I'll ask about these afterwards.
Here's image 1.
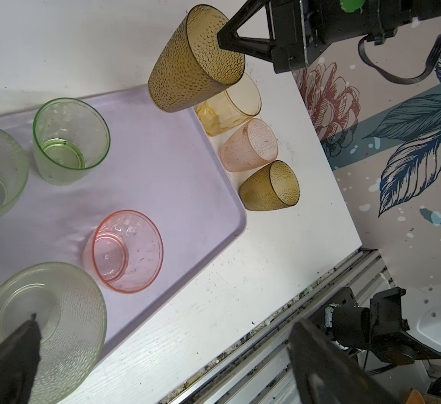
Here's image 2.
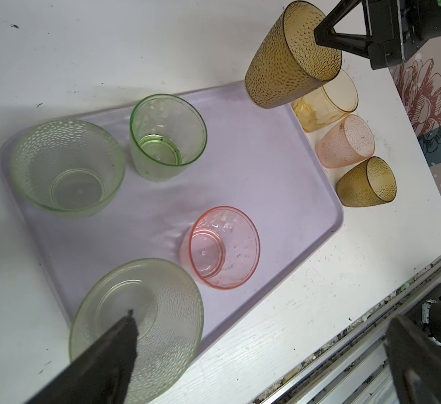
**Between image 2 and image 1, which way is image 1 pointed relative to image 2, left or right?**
Right.

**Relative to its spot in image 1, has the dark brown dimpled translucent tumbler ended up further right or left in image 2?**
Right.

